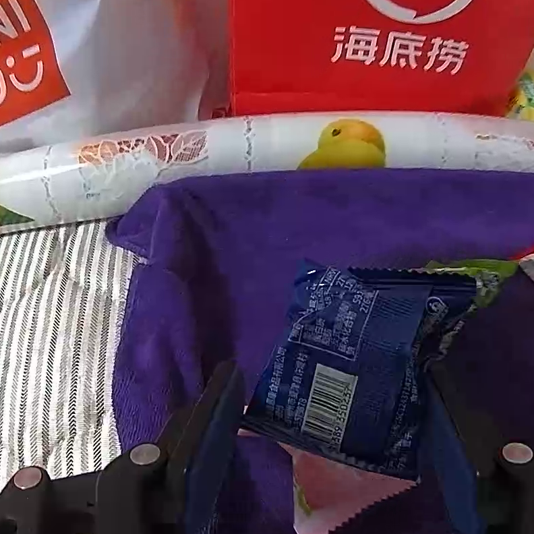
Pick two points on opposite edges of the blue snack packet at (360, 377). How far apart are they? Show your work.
Actual size ≈ 5.5 cm
Edge pixels: (328, 458), (403, 269)
Size in pixels = √((403 − 328)² + (458 − 269)²) = 203 px
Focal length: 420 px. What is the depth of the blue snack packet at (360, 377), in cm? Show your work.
Distance = focal length × actual size / size in pixels = 420 × 5.5 / 203 = 11.4 cm
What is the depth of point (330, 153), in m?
0.233
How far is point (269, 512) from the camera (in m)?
0.150
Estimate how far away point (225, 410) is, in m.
0.093
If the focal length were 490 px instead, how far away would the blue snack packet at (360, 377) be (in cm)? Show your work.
Distance = focal length × actual size / size in pixels = 490 × 5.5 / 203 = 13.3 cm
